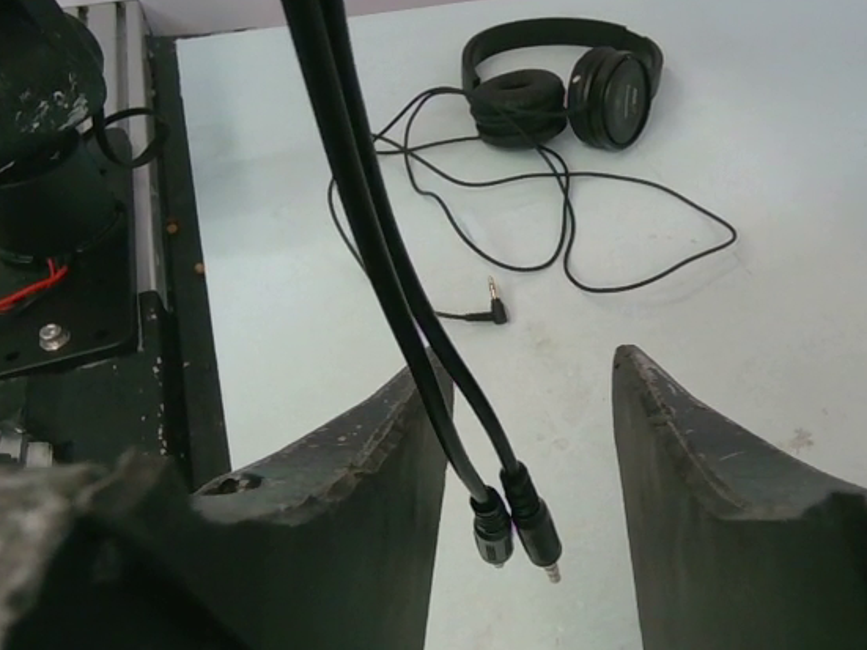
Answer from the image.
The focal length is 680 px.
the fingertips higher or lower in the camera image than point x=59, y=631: higher
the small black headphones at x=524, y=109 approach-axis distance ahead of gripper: 295 mm
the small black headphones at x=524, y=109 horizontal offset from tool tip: left: 4 mm
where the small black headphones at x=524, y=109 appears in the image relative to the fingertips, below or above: above
